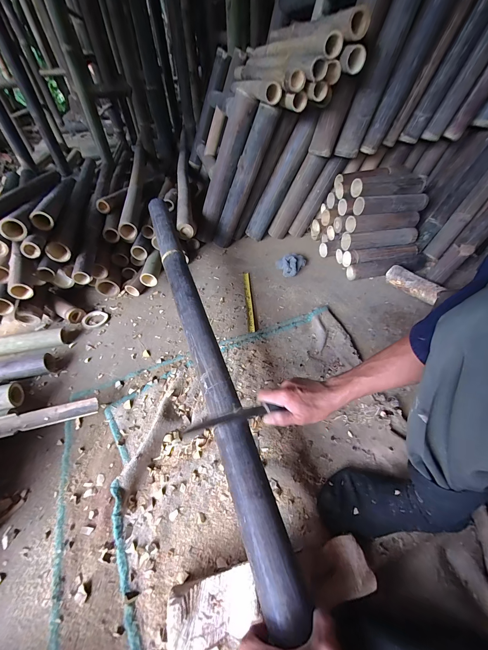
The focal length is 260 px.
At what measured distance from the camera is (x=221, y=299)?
34.88 inches

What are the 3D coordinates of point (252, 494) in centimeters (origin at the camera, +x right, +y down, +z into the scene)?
(1.2, 26.1, 40.2)

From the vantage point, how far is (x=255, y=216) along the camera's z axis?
3.448 ft

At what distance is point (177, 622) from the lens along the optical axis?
35.4 centimetres

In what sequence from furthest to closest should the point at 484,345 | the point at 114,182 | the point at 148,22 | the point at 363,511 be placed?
the point at 148,22, the point at 114,182, the point at 363,511, the point at 484,345

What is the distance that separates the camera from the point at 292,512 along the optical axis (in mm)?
482

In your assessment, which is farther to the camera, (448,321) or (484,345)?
(448,321)

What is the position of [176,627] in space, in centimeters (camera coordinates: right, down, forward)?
(-9.1, 41.0, 35.3)

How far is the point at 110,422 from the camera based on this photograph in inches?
23.63

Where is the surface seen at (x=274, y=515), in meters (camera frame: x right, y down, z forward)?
(0.046, 0.283, 0.388)

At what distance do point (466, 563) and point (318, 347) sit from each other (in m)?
0.475

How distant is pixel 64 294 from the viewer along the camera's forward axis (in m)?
0.890

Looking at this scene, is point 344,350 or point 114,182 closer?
point 344,350

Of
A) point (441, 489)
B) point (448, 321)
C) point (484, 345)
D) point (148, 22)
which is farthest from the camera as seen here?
point (148, 22)

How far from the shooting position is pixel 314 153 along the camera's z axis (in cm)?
85.0

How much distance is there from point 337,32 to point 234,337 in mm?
760

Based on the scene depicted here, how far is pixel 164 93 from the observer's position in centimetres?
197.2

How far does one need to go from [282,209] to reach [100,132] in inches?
42.12

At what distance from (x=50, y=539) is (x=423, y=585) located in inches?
24.67

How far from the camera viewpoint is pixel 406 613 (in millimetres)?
377

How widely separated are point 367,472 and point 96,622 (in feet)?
1.666

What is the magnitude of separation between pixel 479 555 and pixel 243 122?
1164 mm

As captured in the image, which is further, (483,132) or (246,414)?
(483,132)
